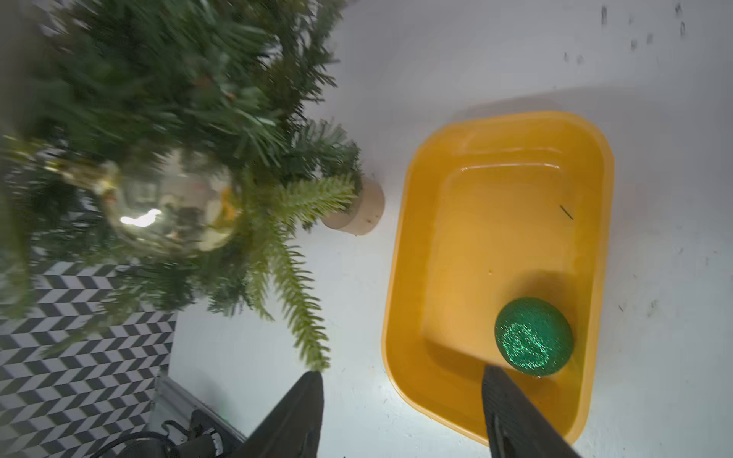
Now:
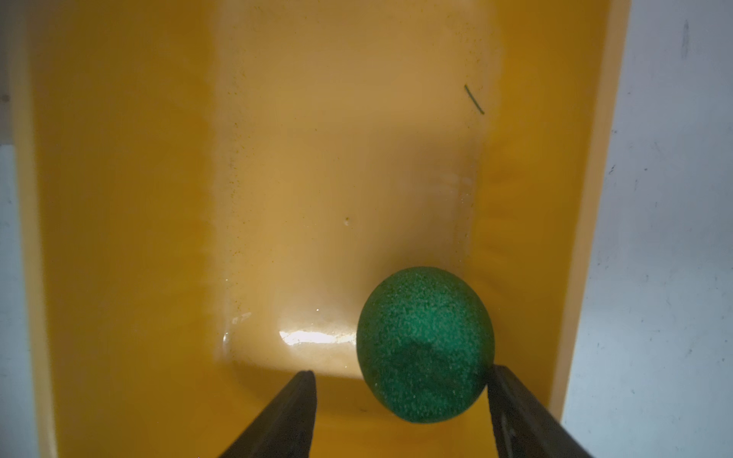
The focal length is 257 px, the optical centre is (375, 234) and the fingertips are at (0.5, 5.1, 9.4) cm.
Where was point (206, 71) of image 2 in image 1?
[432, 206]
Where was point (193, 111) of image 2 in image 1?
[426, 222]
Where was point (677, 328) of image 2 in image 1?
out of view
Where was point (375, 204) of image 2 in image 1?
[505, 265]
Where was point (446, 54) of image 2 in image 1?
[547, 190]
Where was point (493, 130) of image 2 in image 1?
[576, 228]
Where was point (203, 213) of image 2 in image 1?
[423, 264]
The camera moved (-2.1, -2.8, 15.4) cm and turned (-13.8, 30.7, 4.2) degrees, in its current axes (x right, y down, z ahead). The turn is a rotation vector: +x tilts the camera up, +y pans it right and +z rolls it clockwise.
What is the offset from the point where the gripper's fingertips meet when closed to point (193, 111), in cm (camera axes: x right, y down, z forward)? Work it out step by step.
Same point in image 1: (426, 222)
Lens distortion: small
Without the rotation = (426, 222) rotated by (13.8, -30.7, -4.2) degrees = (279, 156)
Shift in x = 279 - 193 = 86 px
Pixels from centre = 279 - 375 = -96 px
Depth = (focal length · move right - pixels from centre · move ahead) / shift = (257 · (-2.1) - (-96) · 15.4) / 86 = (-539.7 - (-1478.4)) / 86 = 938.7 / 86 = 10.9 cm
Right of the camera ≈ -7.8 cm
Down from the camera ≈ -4.9 cm
Offset = (right, down, depth) - fingertips = (-7.8, -4.9, 10.9) - (0.5, 5.1, 9.4) = (-8.3, -10.0, 1.5) cm
Between the fingers? no
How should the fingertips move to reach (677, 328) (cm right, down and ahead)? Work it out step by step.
Same point in image 1: out of view, so can't triangulate
Estimated depth ≈ 14.5 cm
Right of the camera ≈ 17.2 cm
Down from the camera ≈ 5.0 cm
Offset = (right, down, depth) - fingertips = (17.2, 5.0, 14.5) - (0.5, 5.1, 9.4) = (16.7, -0.1, 5.1) cm
Between the fingers? no
